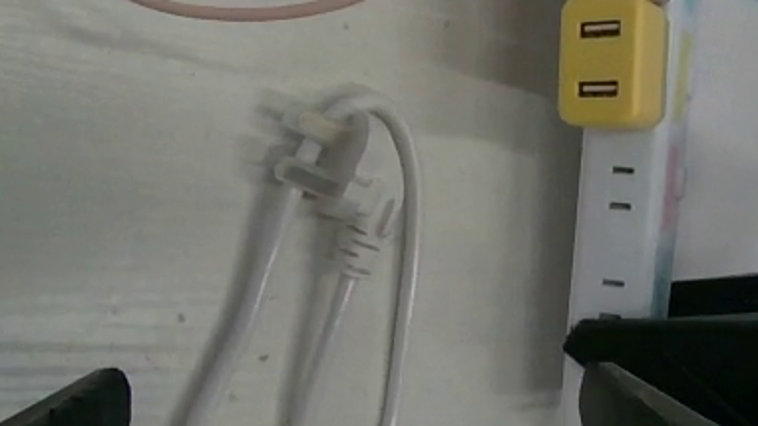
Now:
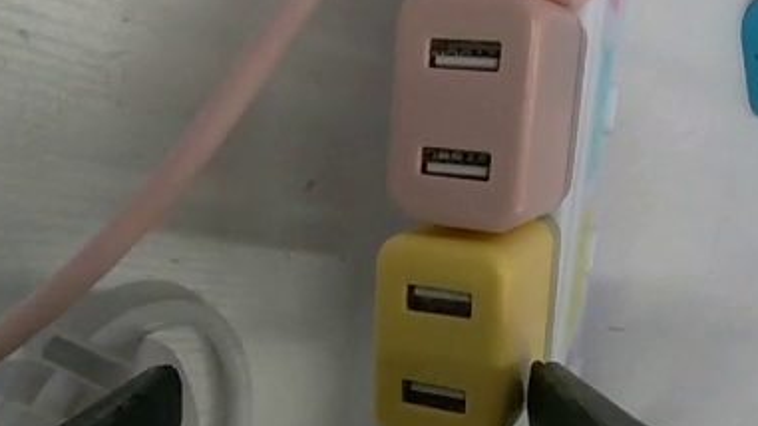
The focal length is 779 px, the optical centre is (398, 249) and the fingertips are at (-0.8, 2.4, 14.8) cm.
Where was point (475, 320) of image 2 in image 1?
[622, 36]
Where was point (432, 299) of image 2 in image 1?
[596, 30]
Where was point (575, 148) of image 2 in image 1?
out of view
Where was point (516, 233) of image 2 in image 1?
out of view
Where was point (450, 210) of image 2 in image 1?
out of view
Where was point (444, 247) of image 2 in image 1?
out of view
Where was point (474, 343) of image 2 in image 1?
[622, 52]
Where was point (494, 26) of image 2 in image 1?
out of view
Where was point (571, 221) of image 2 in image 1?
[675, 29]
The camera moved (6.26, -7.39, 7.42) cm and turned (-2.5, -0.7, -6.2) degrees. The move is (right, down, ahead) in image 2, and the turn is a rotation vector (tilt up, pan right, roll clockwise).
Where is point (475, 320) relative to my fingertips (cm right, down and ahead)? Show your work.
Same point in image 1: (622, 36)
Lens distortion: small
Without the rotation = (622, 36) rotated by (2.5, 0.7, 6.2) degrees = (659, 25)
Disparity in y = 25 - 320 = -295 px
Pixels from centre = 25 - 249 = -224 px
Depth = (focal length * move down - pixels from centre * move ahead) / disparity = (779 * (-7.39) - (-224) * 7.42) / (-295) = (-5756.81 - (-1662.08)) / (-295) = -4094.73 / (-295) = 13.9 cm
Right of the camera = (x - centre x) * depth / focal length = (475 - 398) * 13.9 / 779 = 1.4 cm
Down from the camera = (y - centre y) * depth / focal length = (320 - 249) * 13.9 / 779 = 1.3 cm
From the fingertips = (right, down, depth) - fingertips = (1.4, 1.3, 13.9) - (-0.8, 2.4, 14.8) = (2.2, -1.1, -0.9) cm
Would the fingertips close on that exact spot? maybe
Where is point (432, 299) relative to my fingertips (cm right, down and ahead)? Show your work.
Same point in image 1: (596, 30)
Lens distortion: small
Without the rotation = (596, 30) rotated by (2.5, 0.7, 6.2) degrees = (634, 16)
Disparity in y = 16 - 299 = -283 px
Pixels from centre = 16 - 249 = -233 px
Depth = (focal length * move down - pixels from centre * move ahead) / disparity = (779 * (-7.39) - (-233) * 7.42) / (-283) = (-5756.81 - (-1728.86)) / (-283) = -4027.95 / (-283) = 14.2 cm
Right of the camera = (x - centre x) * depth / focal length = (432 - 398) * 14.2 / 779 = 0.6 cm
Down from the camera = (y - centre y) * depth / focal length = (299 - 249) * 14.2 / 779 = 0.9 cm
From the fingertips = (right, down, depth) - fingertips = (0.6, 0.9, 14.2) - (-0.8, 2.4, 14.8) = (1.4, -1.5, -0.6) cm
Would the fingertips close on that exact spot? maybe
